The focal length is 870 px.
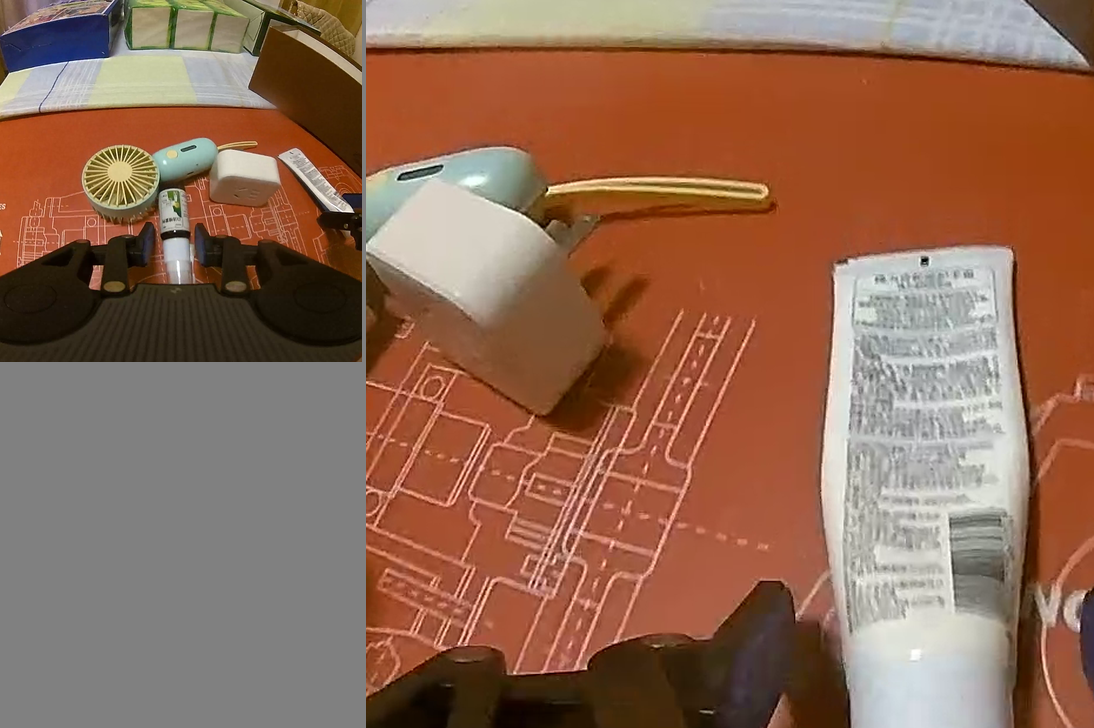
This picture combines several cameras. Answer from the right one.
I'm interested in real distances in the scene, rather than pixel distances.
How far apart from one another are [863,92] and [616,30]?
0.111m

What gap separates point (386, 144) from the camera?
324 mm

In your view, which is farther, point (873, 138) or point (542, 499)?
point (873, 138)

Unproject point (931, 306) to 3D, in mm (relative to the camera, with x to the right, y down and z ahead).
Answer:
(44, -13, 191)

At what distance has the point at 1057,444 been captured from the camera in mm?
177

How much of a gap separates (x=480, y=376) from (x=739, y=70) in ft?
0.450

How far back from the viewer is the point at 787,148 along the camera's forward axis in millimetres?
257

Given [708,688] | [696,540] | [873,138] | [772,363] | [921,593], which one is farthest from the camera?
[873,138]

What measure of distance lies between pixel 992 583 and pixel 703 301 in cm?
12.0

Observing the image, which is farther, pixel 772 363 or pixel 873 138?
pixel 873 138

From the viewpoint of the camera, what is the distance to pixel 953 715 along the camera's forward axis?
4.66 inches

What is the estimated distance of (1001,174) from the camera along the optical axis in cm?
22.9

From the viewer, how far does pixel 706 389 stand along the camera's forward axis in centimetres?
21.1

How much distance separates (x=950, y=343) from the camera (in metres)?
0.178

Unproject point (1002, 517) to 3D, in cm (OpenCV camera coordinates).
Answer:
(4.5, 2.5, 13.9)

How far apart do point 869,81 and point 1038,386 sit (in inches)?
4.98

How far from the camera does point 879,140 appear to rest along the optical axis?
0.249 metres

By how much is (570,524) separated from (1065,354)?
12.0 cm

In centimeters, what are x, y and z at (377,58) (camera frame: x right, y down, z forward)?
(-17.3, -14.1, 37.5)

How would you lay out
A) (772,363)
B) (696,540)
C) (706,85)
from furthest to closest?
(706,85)
(772,363)
(696,540)

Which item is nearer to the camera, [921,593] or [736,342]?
[921,593]

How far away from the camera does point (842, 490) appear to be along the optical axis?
150 mm

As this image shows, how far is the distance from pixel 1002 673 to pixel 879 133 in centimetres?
17.2
